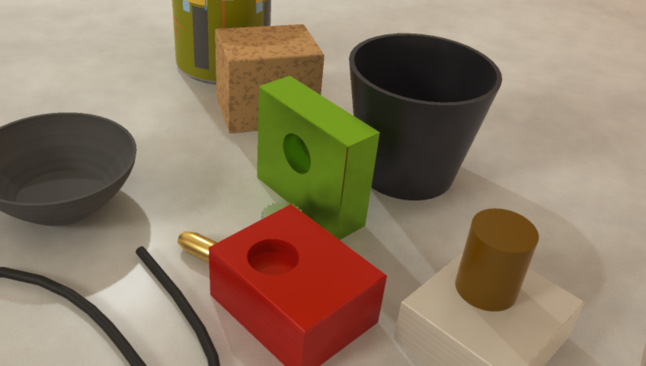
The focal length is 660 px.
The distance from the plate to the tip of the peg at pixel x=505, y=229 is 3.7 cm.
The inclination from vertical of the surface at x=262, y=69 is 0°.
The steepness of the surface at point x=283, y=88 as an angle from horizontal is 0°.
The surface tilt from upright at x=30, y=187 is 89°.
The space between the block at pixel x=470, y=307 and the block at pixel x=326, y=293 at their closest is 1.2 cm.
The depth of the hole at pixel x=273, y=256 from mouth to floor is 0.8 cm.
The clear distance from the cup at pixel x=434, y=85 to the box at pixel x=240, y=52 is 3.4 cm.
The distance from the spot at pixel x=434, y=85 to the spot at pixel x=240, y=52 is 12.9 cm.
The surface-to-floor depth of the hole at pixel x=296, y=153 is 1.3 cm.
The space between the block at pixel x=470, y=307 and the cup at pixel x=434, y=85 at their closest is 6.0 cm.
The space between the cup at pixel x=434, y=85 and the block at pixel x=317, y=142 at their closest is 1.8 cm.
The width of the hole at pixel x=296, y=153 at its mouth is 2.4 cm.
